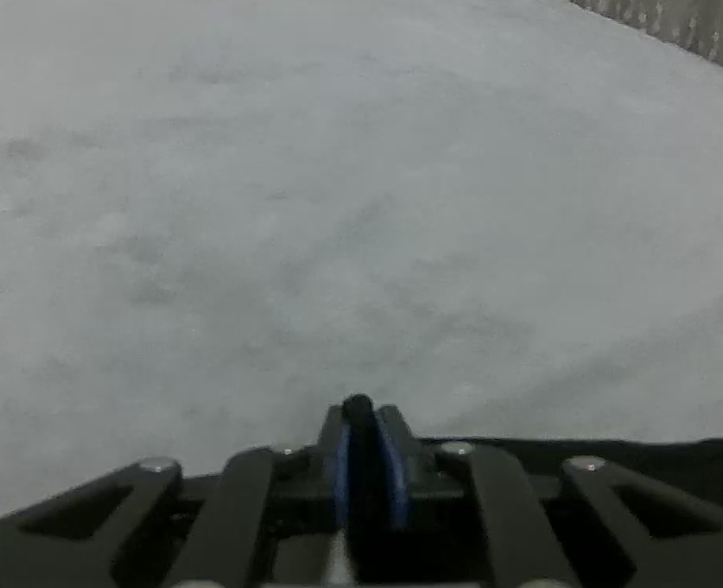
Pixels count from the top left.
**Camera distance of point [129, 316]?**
Approx. 17.5 centimetres

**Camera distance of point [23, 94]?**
Approx. 27.5 centimetres

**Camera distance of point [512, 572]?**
Approx. 6.2 centimetres

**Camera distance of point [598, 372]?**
Approx. 19.9 centimetres

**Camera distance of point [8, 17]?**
Approx. 37.7 centimetres

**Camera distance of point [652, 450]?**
Approx. 17.3 centimetres

